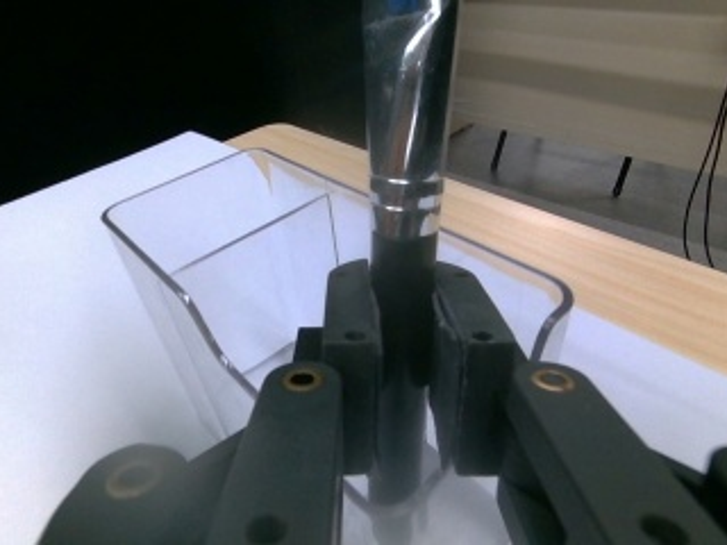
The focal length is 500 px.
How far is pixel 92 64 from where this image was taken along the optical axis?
0.68m

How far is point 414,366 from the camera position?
3.58 inches

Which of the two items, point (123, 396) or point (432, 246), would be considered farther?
point (123, 396)

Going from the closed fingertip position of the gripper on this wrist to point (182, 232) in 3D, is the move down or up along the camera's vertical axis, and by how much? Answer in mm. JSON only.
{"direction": "up", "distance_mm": 20}

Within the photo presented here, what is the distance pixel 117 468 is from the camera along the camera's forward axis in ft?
0.18

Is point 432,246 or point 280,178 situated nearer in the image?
point 432,246

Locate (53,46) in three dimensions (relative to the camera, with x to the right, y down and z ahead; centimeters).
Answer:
(-41.2, -30.1, 64.1)

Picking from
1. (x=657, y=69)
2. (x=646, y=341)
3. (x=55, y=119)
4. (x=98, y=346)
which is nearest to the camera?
(x=646, y=341)

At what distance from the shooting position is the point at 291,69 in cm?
93.4

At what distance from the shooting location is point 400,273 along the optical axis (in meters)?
0.09

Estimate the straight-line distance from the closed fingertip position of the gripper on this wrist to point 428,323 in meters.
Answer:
0.02

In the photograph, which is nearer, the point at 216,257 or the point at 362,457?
the point at 362,457

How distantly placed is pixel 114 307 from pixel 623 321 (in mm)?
278

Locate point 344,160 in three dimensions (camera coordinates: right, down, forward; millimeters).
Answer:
(-18, -102, 448)

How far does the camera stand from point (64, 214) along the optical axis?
0.37 meters

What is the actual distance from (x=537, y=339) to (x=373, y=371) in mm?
47

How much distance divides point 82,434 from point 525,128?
1.37 meters

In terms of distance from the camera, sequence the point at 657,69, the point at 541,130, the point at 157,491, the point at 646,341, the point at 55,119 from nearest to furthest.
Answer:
the point at 157,491, the point at 646,341, the point at 55,119, the point at 657,69, the point at 541,130

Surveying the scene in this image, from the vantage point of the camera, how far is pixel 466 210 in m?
0.36

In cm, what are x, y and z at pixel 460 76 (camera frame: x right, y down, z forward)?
(27.6, -56.2, 141.2)

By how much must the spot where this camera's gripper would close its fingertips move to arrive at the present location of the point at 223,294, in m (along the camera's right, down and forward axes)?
(-0.049, 0.000, 0.038)

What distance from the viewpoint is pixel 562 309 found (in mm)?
103

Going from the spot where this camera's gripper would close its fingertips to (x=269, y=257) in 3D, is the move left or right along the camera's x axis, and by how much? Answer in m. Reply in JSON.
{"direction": "left", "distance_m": 0.036}

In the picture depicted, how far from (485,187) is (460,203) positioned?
1.38m

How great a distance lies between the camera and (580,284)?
0.942ft

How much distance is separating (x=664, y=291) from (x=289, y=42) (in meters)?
0.83

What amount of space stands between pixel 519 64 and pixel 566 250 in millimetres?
1142
